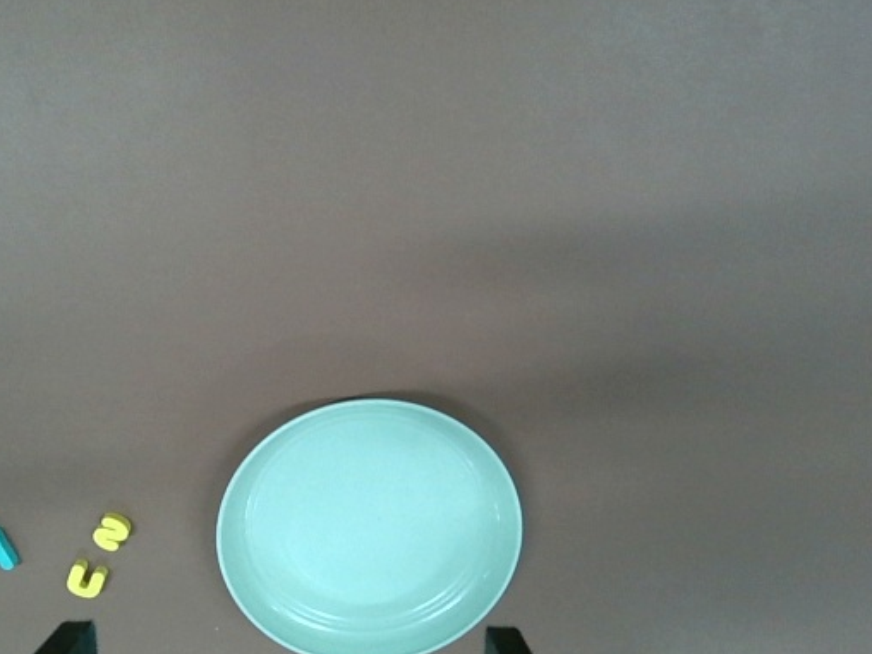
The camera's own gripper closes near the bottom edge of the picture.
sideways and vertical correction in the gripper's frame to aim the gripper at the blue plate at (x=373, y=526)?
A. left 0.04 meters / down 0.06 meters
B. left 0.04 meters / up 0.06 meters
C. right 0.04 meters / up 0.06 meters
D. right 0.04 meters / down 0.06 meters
D
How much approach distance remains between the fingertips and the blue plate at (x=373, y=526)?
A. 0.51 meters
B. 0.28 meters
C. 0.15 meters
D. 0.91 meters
B
